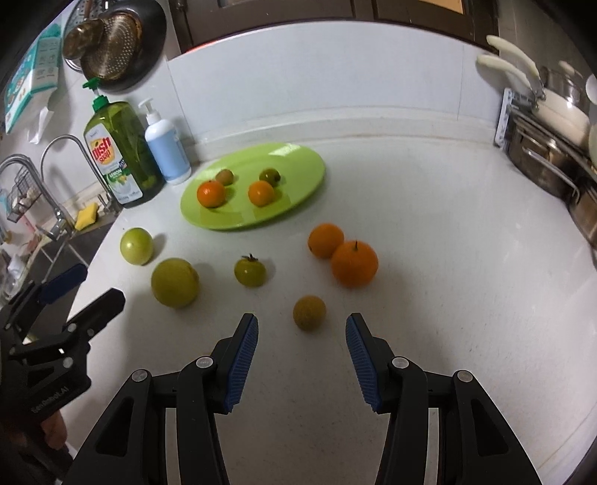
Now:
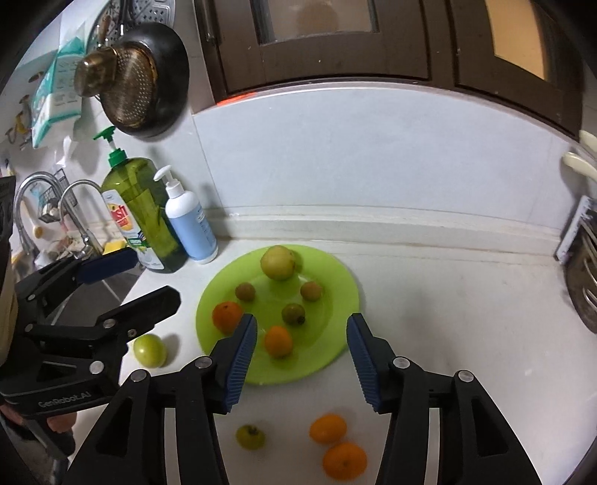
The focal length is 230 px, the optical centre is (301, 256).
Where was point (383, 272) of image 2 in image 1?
[339, 152]
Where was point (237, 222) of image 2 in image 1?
[206, 144]
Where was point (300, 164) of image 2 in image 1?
[258, 83]
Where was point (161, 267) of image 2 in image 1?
[140, 195]
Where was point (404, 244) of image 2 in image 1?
[353, 137]
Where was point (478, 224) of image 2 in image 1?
[413, 114]
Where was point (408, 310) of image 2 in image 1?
[367, 168]
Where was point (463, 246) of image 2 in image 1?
[405, 134]
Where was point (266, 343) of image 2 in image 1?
[250, 195]
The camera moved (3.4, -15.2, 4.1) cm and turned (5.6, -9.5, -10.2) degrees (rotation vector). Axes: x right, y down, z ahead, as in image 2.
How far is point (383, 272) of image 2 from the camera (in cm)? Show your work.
Match in image 1: (339, 152)
Lens distortion: too large to triangulate
Depth by eye ≈ 32.9 cm
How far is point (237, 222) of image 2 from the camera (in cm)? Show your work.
Match in image 1: (206, 144)
Lens distortion: too large to triangulate
Depth by eye ≈ 41.6 cm
